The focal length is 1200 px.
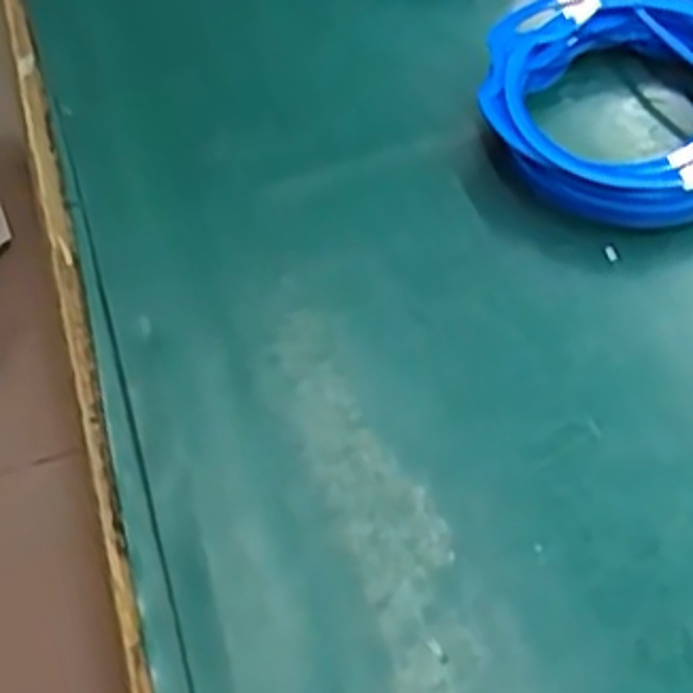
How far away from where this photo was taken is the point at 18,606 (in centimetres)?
112.8

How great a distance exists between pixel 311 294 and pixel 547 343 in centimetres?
7.9

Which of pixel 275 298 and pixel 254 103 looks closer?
pixel 275 298

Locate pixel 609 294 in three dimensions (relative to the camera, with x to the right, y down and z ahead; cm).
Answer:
(8.8, -1.8, 39.9)

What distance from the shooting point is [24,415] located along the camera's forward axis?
1301 mm

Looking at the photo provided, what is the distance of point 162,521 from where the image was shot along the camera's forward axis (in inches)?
14.28

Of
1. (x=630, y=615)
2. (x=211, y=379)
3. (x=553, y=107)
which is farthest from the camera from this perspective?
(x=553, y=107)

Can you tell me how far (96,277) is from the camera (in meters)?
0.415

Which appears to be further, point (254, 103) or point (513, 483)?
point (254, 103)

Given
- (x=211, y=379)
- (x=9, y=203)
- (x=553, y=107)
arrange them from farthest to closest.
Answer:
(x=9, y=203)
(x=553, y=107)
(x=211, y=379)

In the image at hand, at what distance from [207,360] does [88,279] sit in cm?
6.2

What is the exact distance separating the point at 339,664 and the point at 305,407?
0.079m

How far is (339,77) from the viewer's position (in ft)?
1.507

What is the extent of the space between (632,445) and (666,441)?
0.034 ft

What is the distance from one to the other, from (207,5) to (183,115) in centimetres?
7.1

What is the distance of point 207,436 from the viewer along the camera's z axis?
0.374 metres

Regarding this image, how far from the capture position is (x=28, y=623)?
1.118 m

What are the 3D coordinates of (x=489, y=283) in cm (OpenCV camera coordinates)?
(4.8, -2.1, 40.1)

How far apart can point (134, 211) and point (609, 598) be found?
211 mm

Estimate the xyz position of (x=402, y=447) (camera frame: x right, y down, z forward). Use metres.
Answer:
(0.017, 0.030, 0.370)

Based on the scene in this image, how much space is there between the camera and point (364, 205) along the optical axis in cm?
42.2

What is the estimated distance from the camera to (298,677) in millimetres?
331

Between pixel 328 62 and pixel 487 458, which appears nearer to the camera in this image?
pixel 487 458
